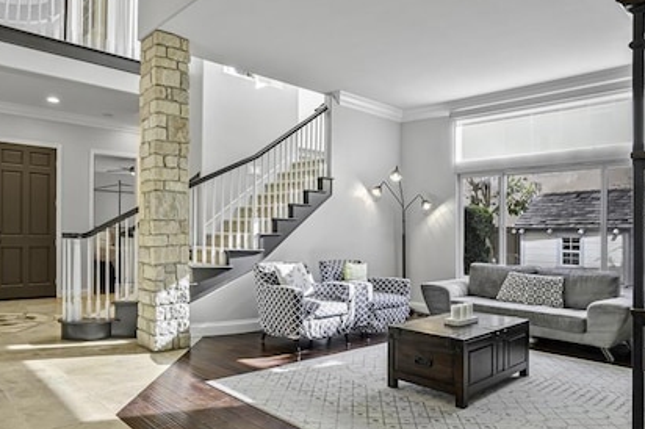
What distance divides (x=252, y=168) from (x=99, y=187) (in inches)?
182

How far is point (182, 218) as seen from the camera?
4.91 m

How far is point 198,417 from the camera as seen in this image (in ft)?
10.1

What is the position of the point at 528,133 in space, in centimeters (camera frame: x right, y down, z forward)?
(264, -103, 663)

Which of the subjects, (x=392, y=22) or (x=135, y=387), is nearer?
(x=135, y=387)

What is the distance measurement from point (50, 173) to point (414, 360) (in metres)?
6.95

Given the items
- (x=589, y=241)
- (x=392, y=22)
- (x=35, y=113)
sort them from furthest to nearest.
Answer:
(x=35, y=113)
(x=589, y=241)
(x=392, y=22)

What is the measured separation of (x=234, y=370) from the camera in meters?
4.13

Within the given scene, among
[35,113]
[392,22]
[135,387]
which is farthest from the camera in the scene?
[35,113]

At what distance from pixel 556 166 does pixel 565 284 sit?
1616mm

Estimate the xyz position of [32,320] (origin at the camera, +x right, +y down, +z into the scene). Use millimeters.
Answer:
(-3690, 1341, 5963)

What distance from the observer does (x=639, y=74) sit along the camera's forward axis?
151cm

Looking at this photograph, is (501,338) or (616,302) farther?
(616,302)

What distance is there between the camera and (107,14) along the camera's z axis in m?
7.40

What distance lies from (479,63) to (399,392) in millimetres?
3726

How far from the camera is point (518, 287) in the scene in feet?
18.9

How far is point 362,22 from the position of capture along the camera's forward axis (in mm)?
4569

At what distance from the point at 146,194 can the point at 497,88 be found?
4580 millimetres

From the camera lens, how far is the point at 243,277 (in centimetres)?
573

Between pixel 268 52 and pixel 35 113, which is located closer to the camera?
pixel 268 52

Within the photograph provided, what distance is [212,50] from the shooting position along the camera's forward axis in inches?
208

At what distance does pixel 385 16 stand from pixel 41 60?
13.9 ft

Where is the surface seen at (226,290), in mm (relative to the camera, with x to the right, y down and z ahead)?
(-1120, 879, 5588)
